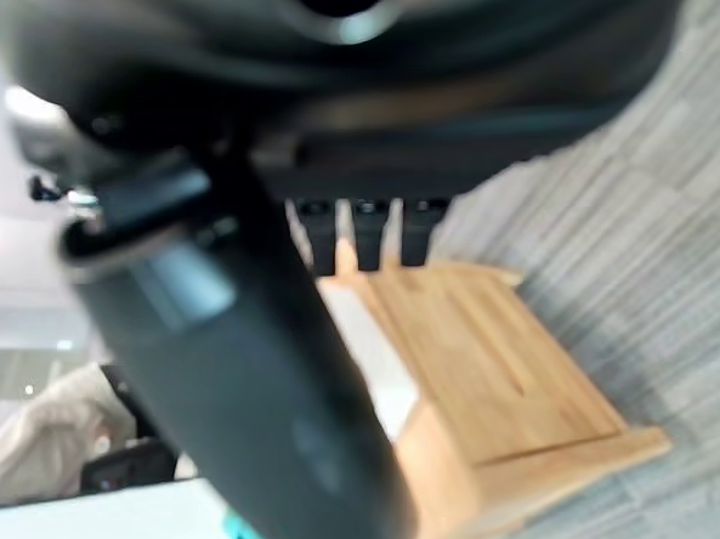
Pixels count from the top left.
Operator: Determine whether the surface at <396, 463> or the surface at <633, 131> is closer to the camera.
Robot: The surface at <396, 463>.
Operator: Please report the distance between the lens and the surface at <427, 357>. In cm, please. No need to be exact.
Robot: Approx. 47 centimeters.
Operator: Of the surface at <707, 461> and the surface at <487, 176>, which has the smaller depth?
Robot: The surface at <487, 176>.
Operator: What's the distance to the surface at <170, 410> from the camera position, in cm? No need to be exact.
Robot: Approx. 9 centimeters.
